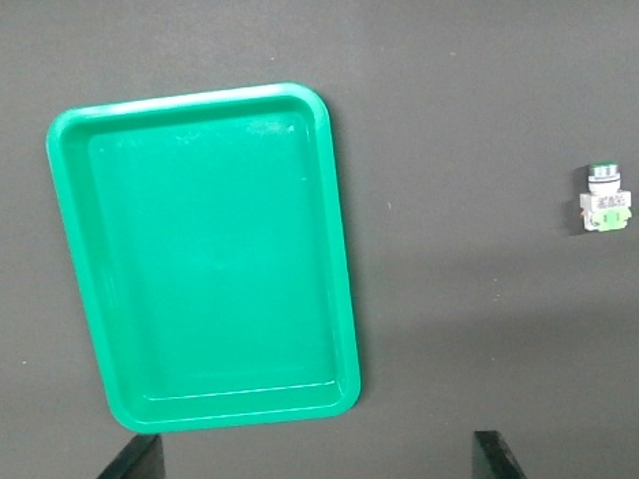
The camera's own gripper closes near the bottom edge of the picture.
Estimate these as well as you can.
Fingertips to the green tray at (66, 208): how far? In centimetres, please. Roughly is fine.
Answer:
44 cm
